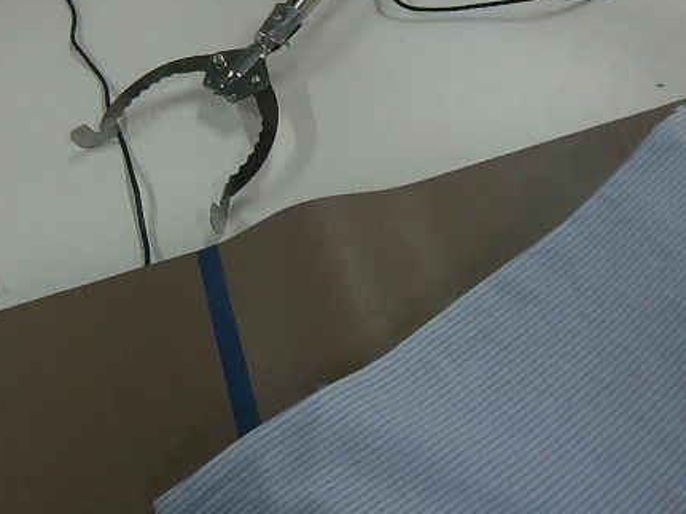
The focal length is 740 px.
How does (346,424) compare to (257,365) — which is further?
(257,365)

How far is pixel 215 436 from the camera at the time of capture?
0.298m

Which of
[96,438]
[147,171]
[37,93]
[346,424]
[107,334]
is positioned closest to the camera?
[346,424]

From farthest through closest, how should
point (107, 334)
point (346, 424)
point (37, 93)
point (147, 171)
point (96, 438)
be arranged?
point (37, 93), point (147, 171), point (107, 334), point (96, 438), point (346, 424)

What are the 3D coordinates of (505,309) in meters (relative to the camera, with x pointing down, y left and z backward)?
(0.021, -0.064, -0.294)

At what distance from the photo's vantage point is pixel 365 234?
1.094 feet

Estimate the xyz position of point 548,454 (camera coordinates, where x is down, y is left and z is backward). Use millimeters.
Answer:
(72, -75, -275)

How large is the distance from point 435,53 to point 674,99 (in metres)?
0.165

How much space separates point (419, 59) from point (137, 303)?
0.302 meters

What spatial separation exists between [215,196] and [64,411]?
0.702 ft

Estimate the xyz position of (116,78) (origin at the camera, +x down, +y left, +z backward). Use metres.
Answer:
(-0.138, 0.175, -0.564)

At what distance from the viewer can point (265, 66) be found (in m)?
0.515

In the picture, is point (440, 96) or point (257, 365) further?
point (440, 96)

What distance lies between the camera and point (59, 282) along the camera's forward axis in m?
0.469

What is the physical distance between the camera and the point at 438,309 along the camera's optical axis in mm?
318

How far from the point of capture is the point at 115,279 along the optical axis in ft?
1.111

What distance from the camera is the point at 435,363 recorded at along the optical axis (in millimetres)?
286

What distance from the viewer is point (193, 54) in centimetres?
56.8

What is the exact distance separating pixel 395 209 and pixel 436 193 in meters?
0.021

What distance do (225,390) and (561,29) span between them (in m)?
0.381

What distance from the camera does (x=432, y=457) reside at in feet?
0.874

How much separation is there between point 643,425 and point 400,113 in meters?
0.292
